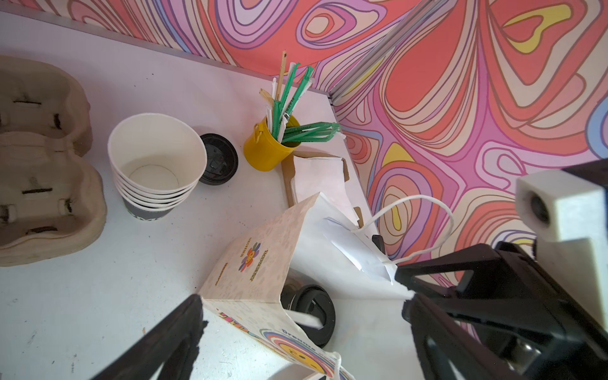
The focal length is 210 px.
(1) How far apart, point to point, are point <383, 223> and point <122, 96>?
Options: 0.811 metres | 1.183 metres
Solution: 0.811 metres
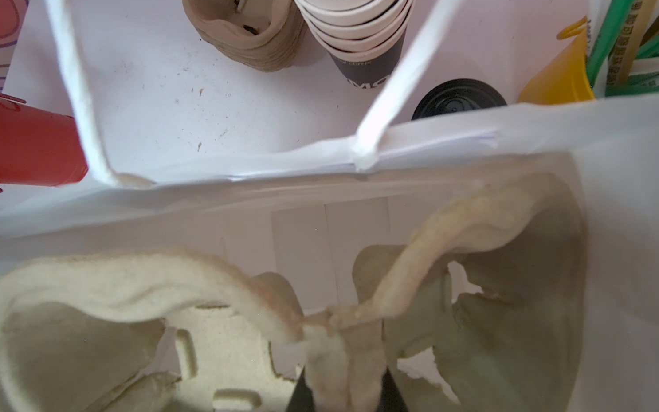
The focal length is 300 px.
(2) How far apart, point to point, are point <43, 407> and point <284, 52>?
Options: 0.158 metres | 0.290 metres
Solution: 0.290 metres
